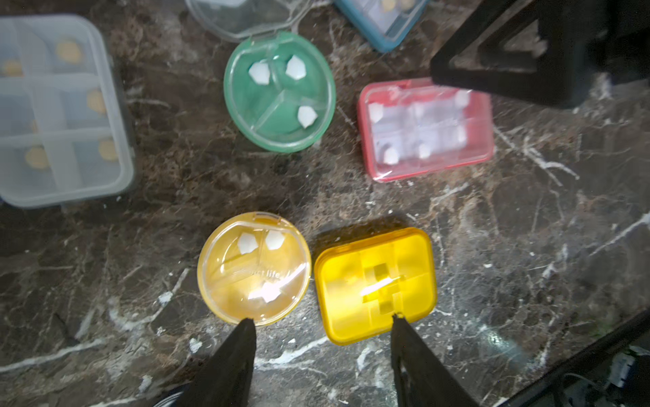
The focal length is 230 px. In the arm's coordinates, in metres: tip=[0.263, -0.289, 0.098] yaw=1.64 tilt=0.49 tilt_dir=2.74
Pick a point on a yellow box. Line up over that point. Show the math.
Yellow box: at (375, 276)
Spot straight below the gripper: (298, 274)
Offset right in the picture: about 0.060 m
Offset up in the picture: about -0.004 m
Picture right, in the arm's axes = (cos(yaw), sin(yaw)) = (cos(1.64), sin(1.64)) = (-0.069, 0.998)
Picture up, in the arm's axes = (-sin(yaw), cos(yaw)) = (-0.998, -0.069)
Move = offset right * picture right + offset up * picture up = 0.060 * (-0.069, 0.998) + (-0.004) * (-0.998, -0.069) = (0.000, 0.060) m
Goal = tip + move = (0.263, -0.289) + (0.000, 0.060) = (0.263, -0.229) m
Distance to move = sqrt(0.000^2 + 0.060^2) = 0.060 m
Lined up before moving (within 0.02 m)? 0.060 >= 0.02, so no
